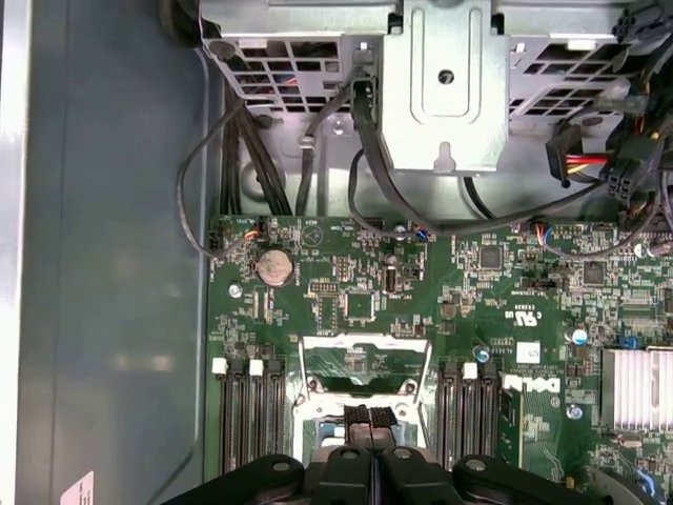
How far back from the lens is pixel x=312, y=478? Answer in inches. Around 4.1 inches.
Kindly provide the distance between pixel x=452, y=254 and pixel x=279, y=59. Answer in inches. I get 5.4 inches.
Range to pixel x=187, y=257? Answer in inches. About 8.7 inches from the camera.
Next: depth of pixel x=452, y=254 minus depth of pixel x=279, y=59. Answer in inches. 2.1 inches, approximately.
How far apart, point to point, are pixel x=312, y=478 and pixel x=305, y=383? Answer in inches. Roughly 5.4 inches in a straight line.
